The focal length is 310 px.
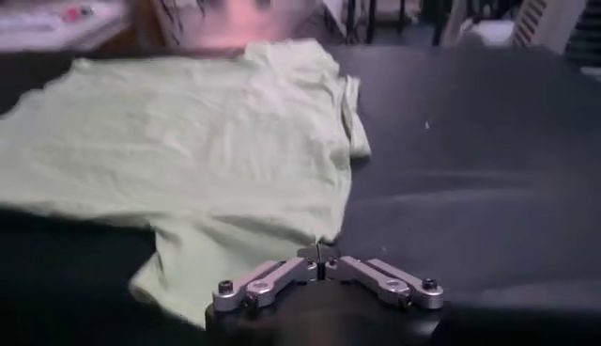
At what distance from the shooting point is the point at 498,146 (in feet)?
1.326

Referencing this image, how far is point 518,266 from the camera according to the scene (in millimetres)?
268

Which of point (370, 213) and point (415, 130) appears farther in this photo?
point (415, 130)

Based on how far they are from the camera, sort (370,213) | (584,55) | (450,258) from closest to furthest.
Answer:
(450,258), (370,213), (584,55)

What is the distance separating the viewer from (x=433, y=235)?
0.975ft

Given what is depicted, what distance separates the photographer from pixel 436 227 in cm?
30.4

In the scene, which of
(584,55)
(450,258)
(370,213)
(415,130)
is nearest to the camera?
(450,258)

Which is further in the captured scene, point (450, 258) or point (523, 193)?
point (523, 193)

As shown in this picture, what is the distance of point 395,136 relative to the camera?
42.5 centimetres

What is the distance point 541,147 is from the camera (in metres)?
0.399

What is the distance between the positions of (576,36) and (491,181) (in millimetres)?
911

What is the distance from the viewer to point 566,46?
0.920 meters

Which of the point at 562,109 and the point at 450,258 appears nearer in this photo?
the point at 450,258

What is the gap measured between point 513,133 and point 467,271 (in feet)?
0.846

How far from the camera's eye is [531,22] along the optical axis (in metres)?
1.141

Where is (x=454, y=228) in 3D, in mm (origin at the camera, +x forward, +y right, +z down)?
(303, 149, 50)

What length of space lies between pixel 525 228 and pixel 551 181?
9.6 cm

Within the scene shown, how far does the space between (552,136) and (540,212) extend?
0.163 m

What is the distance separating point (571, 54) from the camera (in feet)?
3.060

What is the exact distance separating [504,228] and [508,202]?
4.3 cm

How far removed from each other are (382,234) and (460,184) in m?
0.124

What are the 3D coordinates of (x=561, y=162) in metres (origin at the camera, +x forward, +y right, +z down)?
(0.377, 0.319, -0.019)

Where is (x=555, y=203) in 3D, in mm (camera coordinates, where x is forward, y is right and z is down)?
(328, 271, 27)
